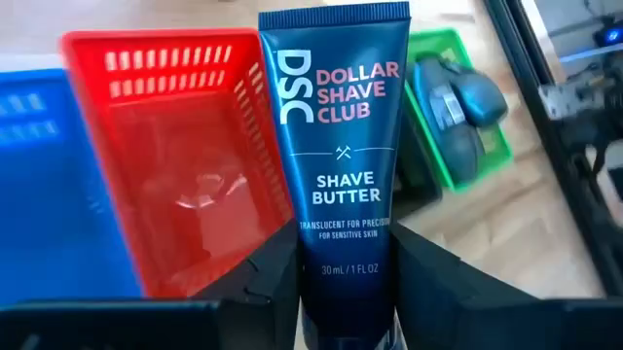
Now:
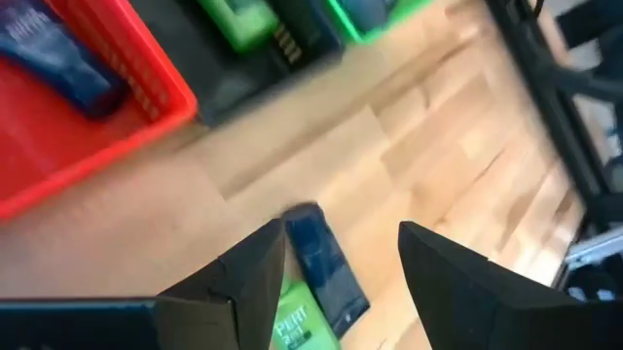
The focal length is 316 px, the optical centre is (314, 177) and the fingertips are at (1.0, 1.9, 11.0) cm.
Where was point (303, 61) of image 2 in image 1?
[402, 195]
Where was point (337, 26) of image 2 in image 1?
[439, 179]
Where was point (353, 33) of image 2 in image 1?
[450, 185]
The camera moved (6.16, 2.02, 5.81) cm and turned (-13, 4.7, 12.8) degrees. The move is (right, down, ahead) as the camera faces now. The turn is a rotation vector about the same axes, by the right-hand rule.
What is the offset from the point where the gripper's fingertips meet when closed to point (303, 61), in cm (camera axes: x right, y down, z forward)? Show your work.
In image 1: (402, 195)
Lens distortion: small
With the camera's turn undone = (402, 195) rotated by (13, -4.7, -12.8) degrees = (370, 106)
Disparity in x = 370 − 303 = 67 px
Pixels from centre = 370 − 314 = 56 px
Depth = (focal length × move right − pixels from centre × move ahead) / disparity = (316 × 6.16 − 56 × 5.81) / 67 = (1946.56 − 325.36) / 67 = 1621.2 / 67 = 24.2 cm
Right of the camera = (x − centre x) × depth / focal length = (303 − 314) × 24.2 / 316 = -0.8 cm
Down from the camera = (y − centre y) × depth / focal length = (61 − 177) × 24.2 / 316 = -8.9 cm
Offset = (right, down, depth) − fingertips = (-0.8, -8.9, 24.2) − (1.0, 1.9, 11.0) = (-1.8, -10.8, 13.2) cm
Between the fingers? no
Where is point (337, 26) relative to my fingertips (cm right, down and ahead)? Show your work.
In image 1: (439, 179)
Lens distortion: small
With the camera's turn undone = (439, 179) rotated by (13, -4.7, -12.8) degrees = (403, 82)
Disparity in x = 403 − 337 = 66 px
Pixels from centre = 403 − 314 = 89 px
Depth = (focal length × move right − pixels from centre × move ahead) / disparity = (316 × 6.16 − 89 × 5.81) / 66 = (1946.56 − 517.09) / 66 = 1429.47 / 66 = 21.7 cm
Right of the camera = (x − centre x) × depth / focal length = (337 − 314) × 21.7 / 316 = 1.6 cm
Down from the camera = (y − centre y) × depth / focal length = (26 − 177) × 21.7 / 316 = -10.4 cm
Offset = (right, down, depth) − fingertips = (1.6, -10.4, 21.7) − (1.0, 1.9, 11.0) = (0.6, -12.3, 10.7) cm
Between the fingers? no
